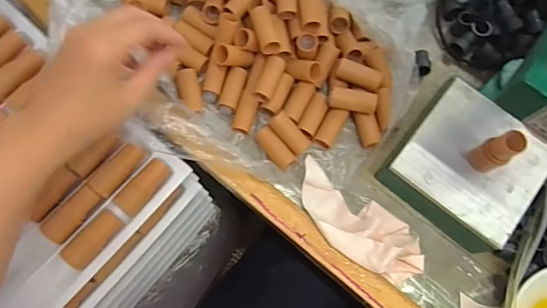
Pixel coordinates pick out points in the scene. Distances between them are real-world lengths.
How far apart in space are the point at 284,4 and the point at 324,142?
0.147 metres

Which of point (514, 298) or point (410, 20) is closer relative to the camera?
point (514, 298)

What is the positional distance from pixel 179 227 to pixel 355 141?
308 millimetres

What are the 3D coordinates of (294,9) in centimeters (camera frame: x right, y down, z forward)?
(2.1, -14.9, 44.6)

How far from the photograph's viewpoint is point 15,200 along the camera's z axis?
0.316m

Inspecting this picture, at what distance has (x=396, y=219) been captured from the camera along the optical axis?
1.422 ft

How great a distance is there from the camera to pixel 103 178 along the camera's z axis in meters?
0.417

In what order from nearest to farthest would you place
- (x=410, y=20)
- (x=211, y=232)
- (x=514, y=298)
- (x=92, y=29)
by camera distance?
1. (x=92, y=29)
2. (x=514, y=298)
3. (x=410, y=20)
4. (x=211, y=232)

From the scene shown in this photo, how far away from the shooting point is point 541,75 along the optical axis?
0.245 meters

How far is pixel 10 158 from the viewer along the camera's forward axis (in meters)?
0.302

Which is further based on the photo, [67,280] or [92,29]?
[67,280]

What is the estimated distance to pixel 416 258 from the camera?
0.422m

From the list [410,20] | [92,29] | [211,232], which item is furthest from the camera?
[211,232]

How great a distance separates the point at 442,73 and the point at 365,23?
0.115 m

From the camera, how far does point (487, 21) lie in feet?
1.596

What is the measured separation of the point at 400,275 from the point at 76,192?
321 millimetres

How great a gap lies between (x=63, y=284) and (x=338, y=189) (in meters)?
0.277

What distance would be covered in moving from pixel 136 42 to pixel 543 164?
15.01 inches

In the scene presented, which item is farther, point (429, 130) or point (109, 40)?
point (429, 130)

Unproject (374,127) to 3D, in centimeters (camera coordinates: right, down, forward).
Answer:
(10.5, -2.8, 45.2)

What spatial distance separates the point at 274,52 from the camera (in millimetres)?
441

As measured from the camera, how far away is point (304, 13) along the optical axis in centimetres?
44.2

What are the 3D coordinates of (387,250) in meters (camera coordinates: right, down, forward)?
(0.102, 0.087, 0.391)
